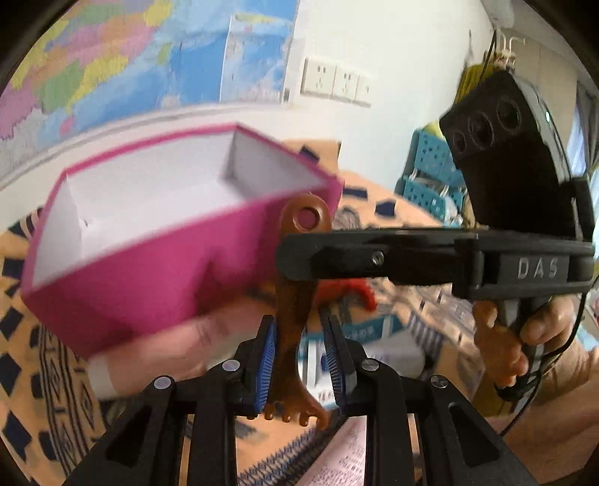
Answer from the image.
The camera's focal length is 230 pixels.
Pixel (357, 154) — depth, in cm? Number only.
62.8
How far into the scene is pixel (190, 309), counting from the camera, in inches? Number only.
7.3
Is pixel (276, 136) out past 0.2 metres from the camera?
yes
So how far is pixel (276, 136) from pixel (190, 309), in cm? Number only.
40.3
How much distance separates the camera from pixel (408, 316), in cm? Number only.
23.5
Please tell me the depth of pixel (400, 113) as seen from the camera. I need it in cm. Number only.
60.9
